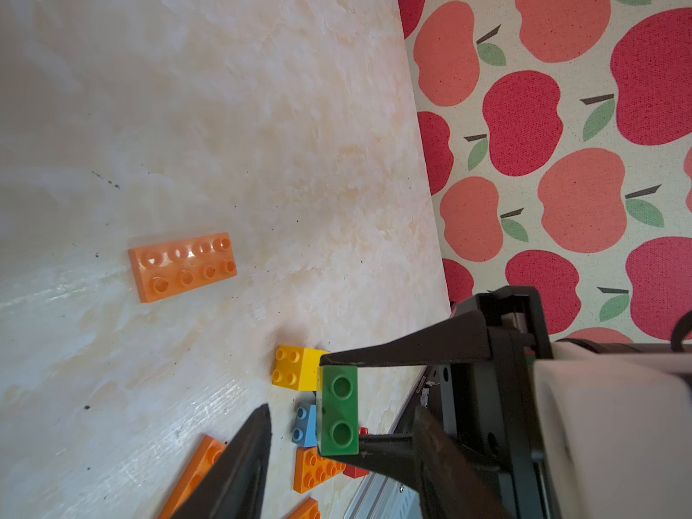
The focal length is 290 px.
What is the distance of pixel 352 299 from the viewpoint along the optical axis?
0.365 metres

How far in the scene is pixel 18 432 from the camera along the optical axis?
0.133m

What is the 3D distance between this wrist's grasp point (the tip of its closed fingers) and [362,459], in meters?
0.039

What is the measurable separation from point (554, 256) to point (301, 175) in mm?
584

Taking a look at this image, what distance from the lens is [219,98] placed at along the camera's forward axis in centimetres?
23.2

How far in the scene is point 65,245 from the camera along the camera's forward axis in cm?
15.1

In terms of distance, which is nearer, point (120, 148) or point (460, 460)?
point (460, 460)

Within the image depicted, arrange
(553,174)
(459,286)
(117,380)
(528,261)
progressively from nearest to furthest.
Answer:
(117,380) < (553,174) < (528,261) < (459,286)

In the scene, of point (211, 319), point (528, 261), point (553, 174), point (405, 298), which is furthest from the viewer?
point (528, 261)

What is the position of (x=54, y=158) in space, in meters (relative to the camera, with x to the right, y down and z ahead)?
(-0.153, -0.050, 0.149)

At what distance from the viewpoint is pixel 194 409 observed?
19.8 centimetres

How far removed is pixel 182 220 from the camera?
20.2cm

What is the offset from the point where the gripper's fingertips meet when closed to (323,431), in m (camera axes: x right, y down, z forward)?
(-0.008, 0.018, 0.025)

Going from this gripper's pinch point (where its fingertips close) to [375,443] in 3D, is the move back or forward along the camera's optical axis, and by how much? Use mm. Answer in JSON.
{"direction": "forward", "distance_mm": 29}

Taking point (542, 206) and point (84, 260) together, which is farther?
point (542, 206)

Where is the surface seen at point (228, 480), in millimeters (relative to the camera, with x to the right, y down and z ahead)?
(-26, 46, 65)

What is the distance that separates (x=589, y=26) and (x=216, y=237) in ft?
2.282

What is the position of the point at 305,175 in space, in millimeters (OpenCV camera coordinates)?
(-45, -85, 311)

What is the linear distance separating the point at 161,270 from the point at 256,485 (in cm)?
14.3

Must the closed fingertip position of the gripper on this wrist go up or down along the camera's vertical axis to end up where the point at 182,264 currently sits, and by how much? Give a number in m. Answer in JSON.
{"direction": "up", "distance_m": 0.046}

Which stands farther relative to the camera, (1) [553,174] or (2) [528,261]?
(2) [528,261]

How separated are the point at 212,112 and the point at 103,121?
7.6 cm

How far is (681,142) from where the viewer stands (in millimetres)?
481

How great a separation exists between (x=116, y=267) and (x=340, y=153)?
0.893 feet

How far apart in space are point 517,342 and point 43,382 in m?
0.220

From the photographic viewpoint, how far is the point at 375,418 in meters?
0.387

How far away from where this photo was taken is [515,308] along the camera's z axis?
0.443ft
